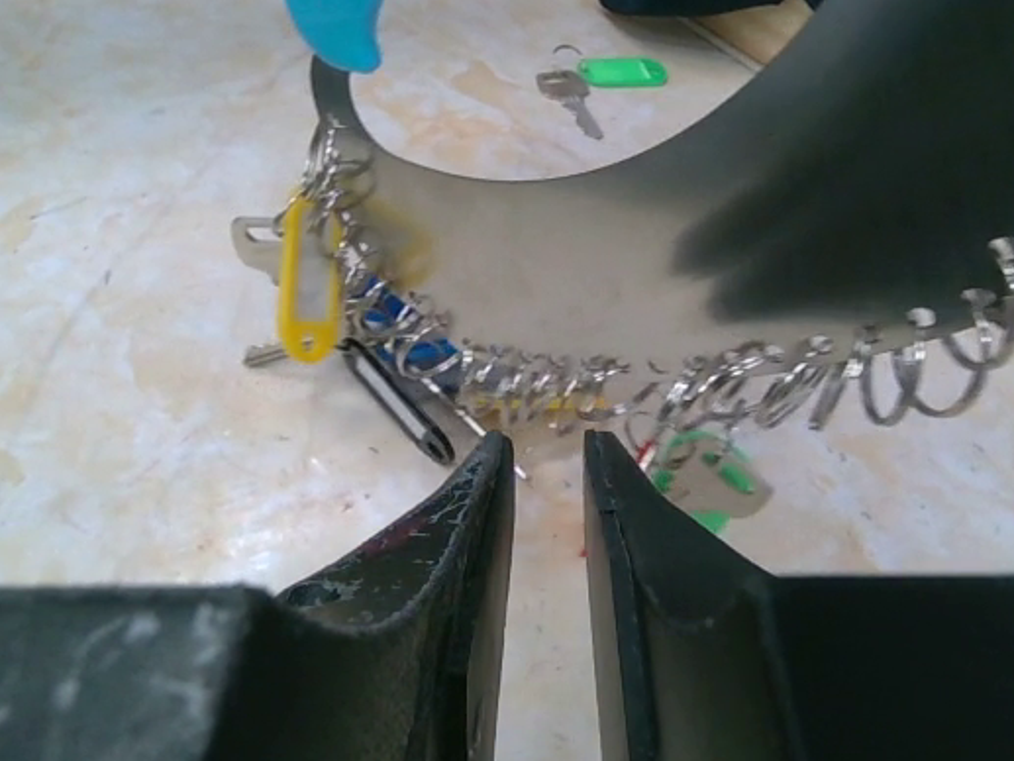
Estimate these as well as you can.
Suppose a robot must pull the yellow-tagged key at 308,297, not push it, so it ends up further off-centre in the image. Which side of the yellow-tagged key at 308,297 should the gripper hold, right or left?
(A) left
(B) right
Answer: A
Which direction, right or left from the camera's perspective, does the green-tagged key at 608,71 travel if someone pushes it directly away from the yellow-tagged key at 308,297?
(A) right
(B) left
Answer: A
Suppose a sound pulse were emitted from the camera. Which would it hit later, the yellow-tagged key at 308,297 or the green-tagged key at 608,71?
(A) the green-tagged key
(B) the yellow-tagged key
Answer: A
